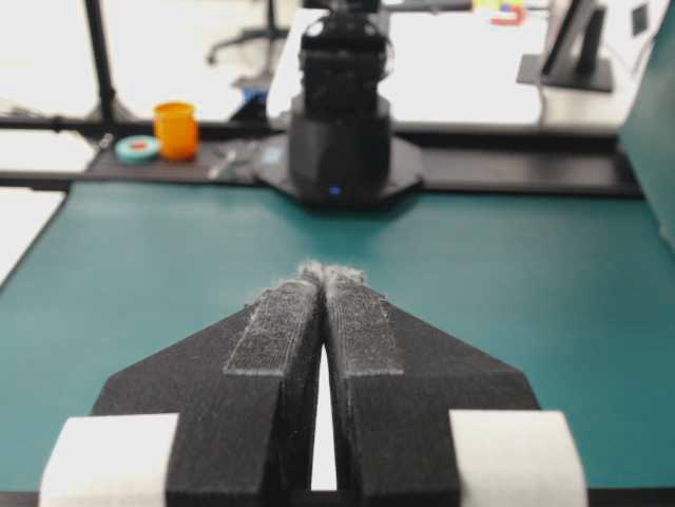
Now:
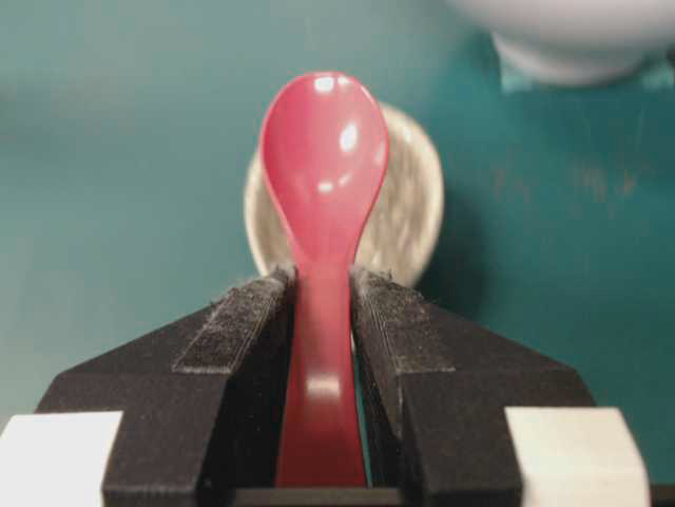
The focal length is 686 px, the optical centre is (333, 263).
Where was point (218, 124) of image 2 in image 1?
out of view
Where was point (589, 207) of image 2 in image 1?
out of view
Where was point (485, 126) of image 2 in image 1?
out of view
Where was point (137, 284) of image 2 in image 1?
out of view
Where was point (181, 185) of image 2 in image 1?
out of view
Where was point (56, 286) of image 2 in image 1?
out of view
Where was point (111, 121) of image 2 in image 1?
out of view
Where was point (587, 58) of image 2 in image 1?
out of view
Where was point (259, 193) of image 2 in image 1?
out of view
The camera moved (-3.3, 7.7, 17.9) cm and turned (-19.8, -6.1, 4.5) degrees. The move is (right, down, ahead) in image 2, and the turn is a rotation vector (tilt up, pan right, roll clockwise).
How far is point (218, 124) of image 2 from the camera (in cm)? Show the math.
In image 1: out of view, so can't triangulate
Depth by eye ~ 27.9 cm
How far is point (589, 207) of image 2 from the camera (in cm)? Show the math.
In image 1: out of view, so can't triangulate
Depth by eye ~ 23.8 cm
